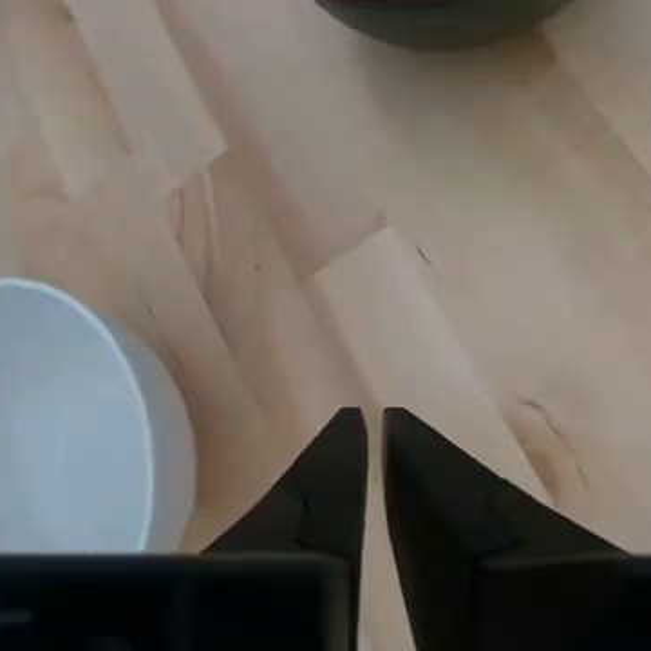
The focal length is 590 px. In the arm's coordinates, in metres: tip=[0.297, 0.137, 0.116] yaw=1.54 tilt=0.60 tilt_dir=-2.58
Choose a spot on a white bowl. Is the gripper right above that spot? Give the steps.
White bowl: pixel (4, 443)
Going straight down, the gripper lands at: (471, 418)
Gap right in the image ≈ -0.212 m
Gap up in the image ≈ -0.014 m
Image right, in the arm's axes = (cos(yaw), sin(yaw)) = (cos(1.54), sin(1.54)) = (0.031, 1.000)
Image up, in the arm's axes = (-sin(yaw), cos(yaw)) = (-1.000, 0.031)
Move = gap right × image right + gap up × image up = -0.212 × (0.031, 1.000) + (-0.014) × (-1.000, 0.031) = (0.007, -0.212) m
New position = tip + move = (0.297, 0.137) + (0.007, -0.212) = (0.304, -0.075) m
Length of the move = √(0.007² + (-0.212)²) = 0.212 m
Lined up (within 0.02 m)? 0.212 ≥ 0.02, so no
